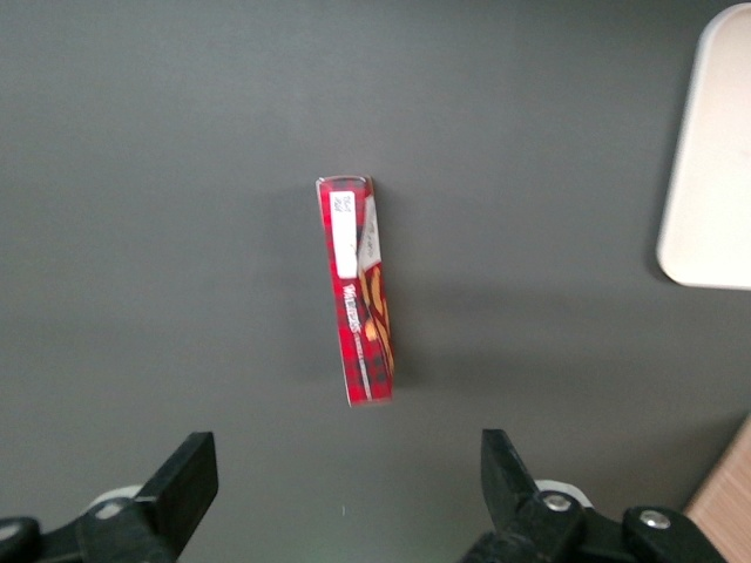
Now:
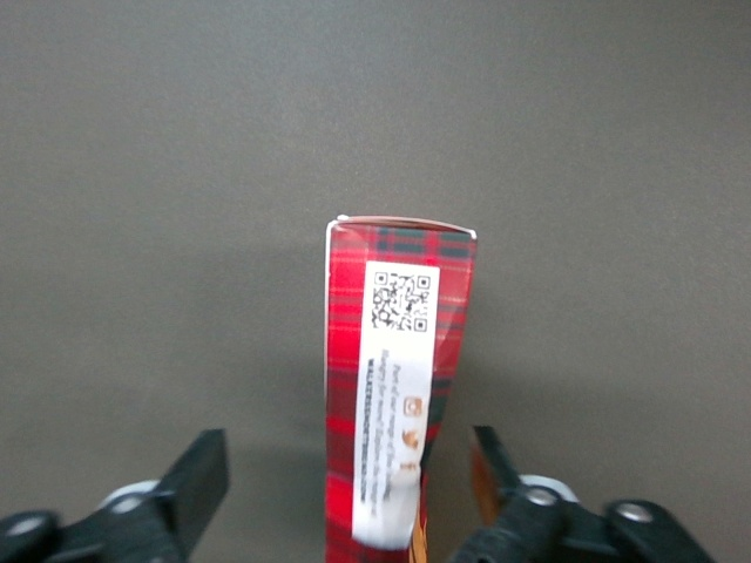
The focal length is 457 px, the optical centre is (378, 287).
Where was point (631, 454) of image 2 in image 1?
[476, 261]
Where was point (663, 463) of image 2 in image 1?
[491, 264]
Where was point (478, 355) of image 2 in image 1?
[399, 225]
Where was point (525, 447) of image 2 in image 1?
[426, 264]
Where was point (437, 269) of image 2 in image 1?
[353, 193]
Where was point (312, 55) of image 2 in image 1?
[302, 92]
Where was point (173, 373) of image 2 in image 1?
[264, 250]
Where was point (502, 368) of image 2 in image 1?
[411, 229]
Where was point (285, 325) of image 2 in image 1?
[310, 222]
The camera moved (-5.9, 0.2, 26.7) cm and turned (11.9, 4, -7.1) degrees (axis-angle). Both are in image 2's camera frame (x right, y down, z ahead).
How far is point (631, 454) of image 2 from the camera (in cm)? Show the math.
In image 1: (476, 261)
Lens distortion: small
Corrected for the turn = (476, 261) rotated by (-11.9, -4, 7.1) degrees = (441, 366)
Parallax in x = 441 - 631 = -190 px
Pixels from centre = 441 - 378 = 63 px
Depth = (focal length · move right - pixels from centre · move ahead) / parallax = (457 · (-5.9) - 63 · 26.7) / (-190) = (-2696.3 - 1682.1) / (-190) = -4378.4 / (-190) = 23.0 cm
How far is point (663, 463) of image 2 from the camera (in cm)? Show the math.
In image 1: (491, 264)
Lens distortion: small
Corrected for the turn = (491, 264) rotated by (-11.9, -4, 7.1) degrees = (455, 371)
Parallax in x = 455 - 663 = -208 px
Pixels from centre = 455 - 378 = 77 px
Depth = (focal length · move right - pixels from centre · move ahead) / parallax = (457 · (-5.9) - 77 · 26.7) / (-208) = (-2696.3 - 2055.9) / (-208) = -4752.2 / (-208) = 22.8 cm
